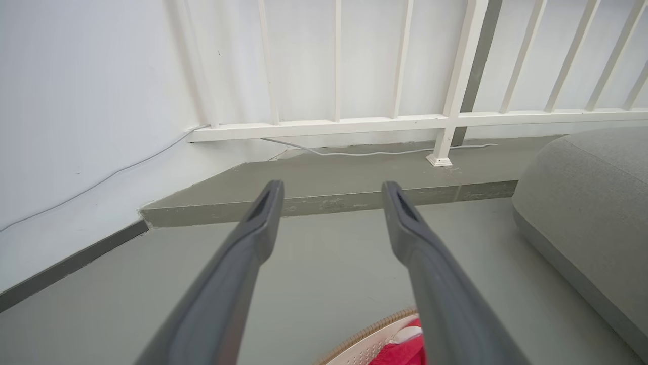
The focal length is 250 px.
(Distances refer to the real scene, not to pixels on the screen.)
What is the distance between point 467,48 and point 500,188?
467 mm

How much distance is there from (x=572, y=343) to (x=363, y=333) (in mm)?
458

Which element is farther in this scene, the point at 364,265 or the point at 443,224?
the point at 443,224

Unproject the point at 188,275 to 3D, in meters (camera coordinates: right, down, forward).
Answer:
(-0.341, 0.259, 0.623)

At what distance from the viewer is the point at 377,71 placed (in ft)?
3.096

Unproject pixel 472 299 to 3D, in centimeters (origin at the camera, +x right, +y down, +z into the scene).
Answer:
(3.8, 3.2, 6.1)

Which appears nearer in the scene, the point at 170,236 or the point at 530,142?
the point at 170,236

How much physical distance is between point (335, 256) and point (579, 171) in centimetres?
57.3

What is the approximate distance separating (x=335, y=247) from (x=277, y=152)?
477mm

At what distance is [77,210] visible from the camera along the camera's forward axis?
23.60 inches

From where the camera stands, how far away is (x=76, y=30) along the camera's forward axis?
0.484 metres

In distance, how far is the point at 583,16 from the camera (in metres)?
0.696

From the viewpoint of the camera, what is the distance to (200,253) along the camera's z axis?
683 millimetres

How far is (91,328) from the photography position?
51.0cm

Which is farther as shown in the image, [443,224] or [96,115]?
[443,224]

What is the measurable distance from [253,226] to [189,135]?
2.526 feet

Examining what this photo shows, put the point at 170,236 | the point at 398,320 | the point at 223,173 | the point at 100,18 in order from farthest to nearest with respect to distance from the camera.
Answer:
the point at 223,173
the point at 170,236
the point at 100,18
the point at 398,320

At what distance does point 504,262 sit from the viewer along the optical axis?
2.061 feet

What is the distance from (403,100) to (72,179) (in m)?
1.074

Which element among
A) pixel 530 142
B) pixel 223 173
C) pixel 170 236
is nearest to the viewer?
pixel 170 236

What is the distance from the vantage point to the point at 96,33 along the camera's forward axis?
512 millimetres

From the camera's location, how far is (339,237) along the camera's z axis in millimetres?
718

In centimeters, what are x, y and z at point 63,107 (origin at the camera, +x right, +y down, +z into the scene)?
(-56.7, -14.5, 51.4)
